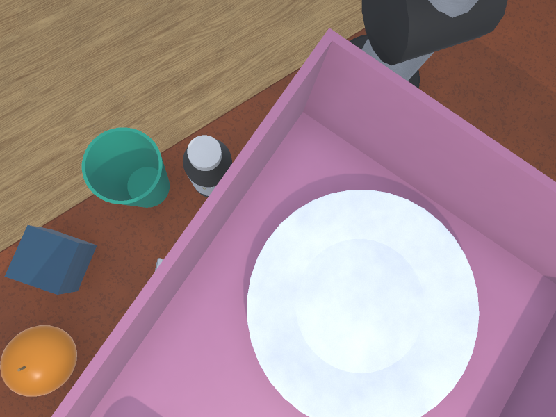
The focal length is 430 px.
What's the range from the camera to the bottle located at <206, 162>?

37.9 centimetres.

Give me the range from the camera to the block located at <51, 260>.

42.1 centimetres.

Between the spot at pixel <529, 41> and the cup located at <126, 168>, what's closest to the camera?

The cup located at <126, 168>.

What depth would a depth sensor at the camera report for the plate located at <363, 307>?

48.8 centimetres.

